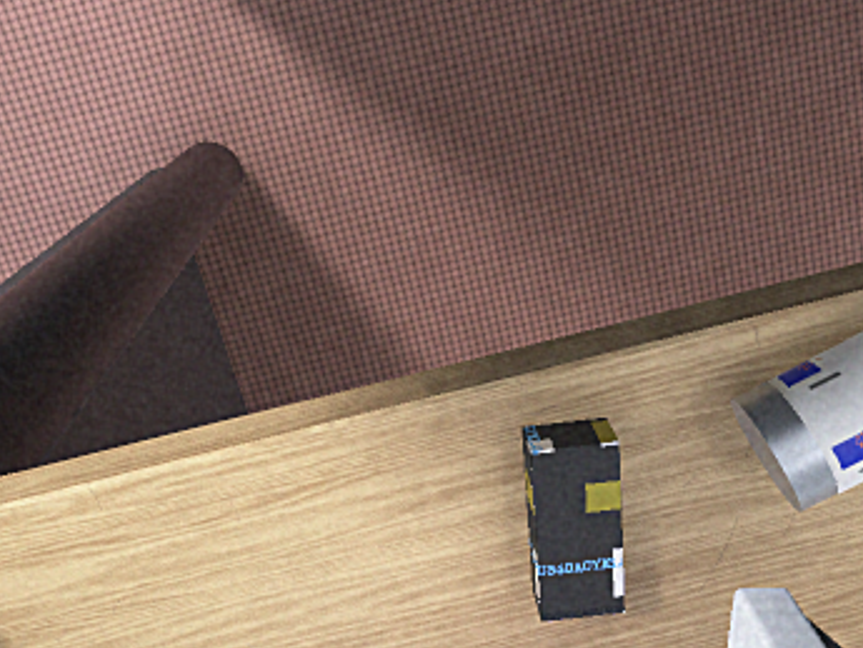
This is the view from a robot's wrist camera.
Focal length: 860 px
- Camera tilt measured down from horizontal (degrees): 68
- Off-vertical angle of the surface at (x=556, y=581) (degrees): 90
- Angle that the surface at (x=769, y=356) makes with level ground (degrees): 0
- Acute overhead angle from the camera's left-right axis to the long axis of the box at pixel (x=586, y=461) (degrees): 85
